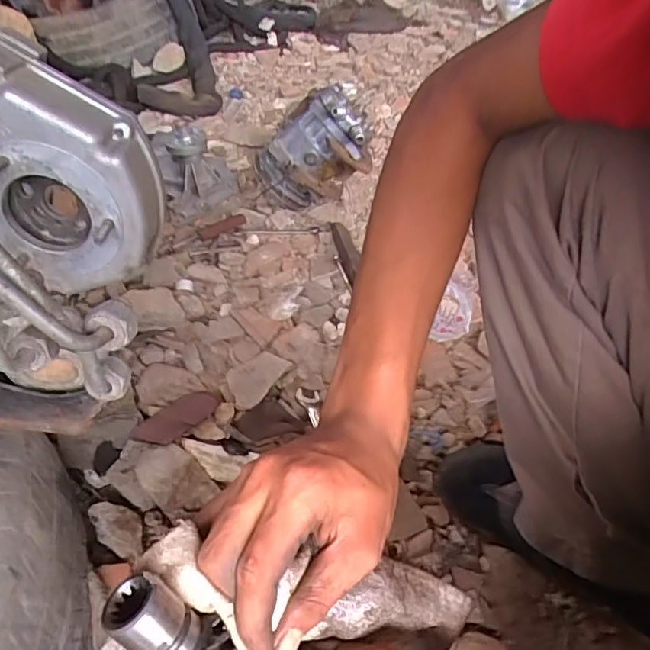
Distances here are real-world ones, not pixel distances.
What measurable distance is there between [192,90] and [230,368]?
2.676 feet

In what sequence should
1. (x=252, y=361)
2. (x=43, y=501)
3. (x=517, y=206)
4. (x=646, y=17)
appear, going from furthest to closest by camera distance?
(x=252, y=361), (x=43, y=501), (x=517, y=206), (x=646, y=17)

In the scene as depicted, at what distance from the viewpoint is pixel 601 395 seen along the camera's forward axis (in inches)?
14.15

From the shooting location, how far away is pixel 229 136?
1.150m

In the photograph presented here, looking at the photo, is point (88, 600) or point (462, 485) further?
point (462, 485)

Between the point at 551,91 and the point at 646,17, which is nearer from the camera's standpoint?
the point at 646,17

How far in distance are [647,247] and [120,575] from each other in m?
0.517

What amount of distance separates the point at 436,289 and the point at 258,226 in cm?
65.8

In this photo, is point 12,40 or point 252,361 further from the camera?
point 252,361

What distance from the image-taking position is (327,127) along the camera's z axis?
2.824 feet

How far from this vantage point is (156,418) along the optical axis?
616 millimetres

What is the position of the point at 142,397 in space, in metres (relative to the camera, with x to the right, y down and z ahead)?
(-0.229, 0.090, 0.660)

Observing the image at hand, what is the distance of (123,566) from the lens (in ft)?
1.669

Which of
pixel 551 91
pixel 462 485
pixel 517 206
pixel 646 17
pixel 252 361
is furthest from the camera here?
pixel 252 361

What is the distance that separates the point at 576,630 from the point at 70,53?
1.399m

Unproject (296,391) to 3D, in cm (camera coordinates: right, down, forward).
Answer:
(-3.7, 8.6, 67.8)

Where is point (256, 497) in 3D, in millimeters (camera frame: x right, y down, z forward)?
(-33, 83, 254)

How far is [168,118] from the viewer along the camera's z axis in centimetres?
116.8

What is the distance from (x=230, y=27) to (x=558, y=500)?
4.960ft

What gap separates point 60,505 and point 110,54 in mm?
1150

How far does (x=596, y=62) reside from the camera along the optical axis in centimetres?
26.1

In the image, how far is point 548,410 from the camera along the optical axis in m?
0.390

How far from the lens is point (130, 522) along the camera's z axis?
0.541 m
